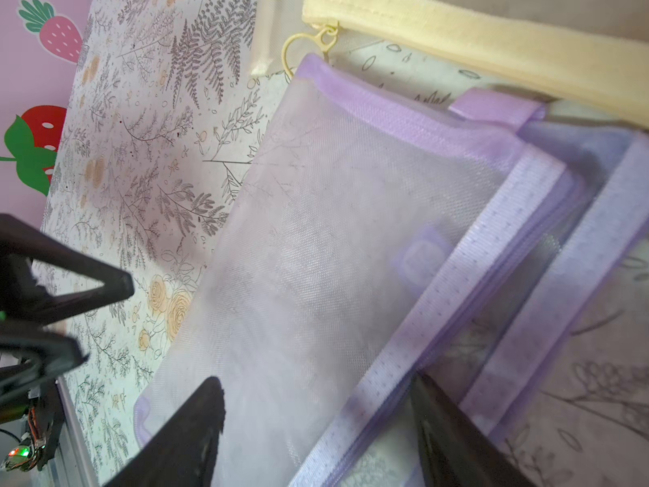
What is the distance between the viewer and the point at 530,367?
3.34 inches

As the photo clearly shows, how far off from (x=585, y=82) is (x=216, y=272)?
18.5 centimetres

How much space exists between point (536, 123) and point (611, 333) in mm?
61

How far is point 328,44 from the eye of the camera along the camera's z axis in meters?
0.137

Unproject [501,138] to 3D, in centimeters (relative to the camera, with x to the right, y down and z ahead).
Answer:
(5.7, -3.1, 8.9)

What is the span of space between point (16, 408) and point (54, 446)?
0.073 metres

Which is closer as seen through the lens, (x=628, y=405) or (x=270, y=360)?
(x=628, y=405)

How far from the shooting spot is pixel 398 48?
12.0cm

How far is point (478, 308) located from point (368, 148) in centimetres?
7.3

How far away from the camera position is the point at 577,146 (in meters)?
0.083

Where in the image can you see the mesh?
(332, 231)

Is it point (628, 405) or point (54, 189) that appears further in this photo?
point (54, 189)

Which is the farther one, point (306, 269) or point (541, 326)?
point (306, 269)

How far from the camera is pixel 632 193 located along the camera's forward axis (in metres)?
0.073

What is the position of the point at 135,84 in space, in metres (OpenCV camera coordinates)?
(-0.211, -0.164, 0.293)

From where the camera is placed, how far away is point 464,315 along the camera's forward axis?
8.8cm

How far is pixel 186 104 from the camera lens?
0.734 ft

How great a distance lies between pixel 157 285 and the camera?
8.62 inches
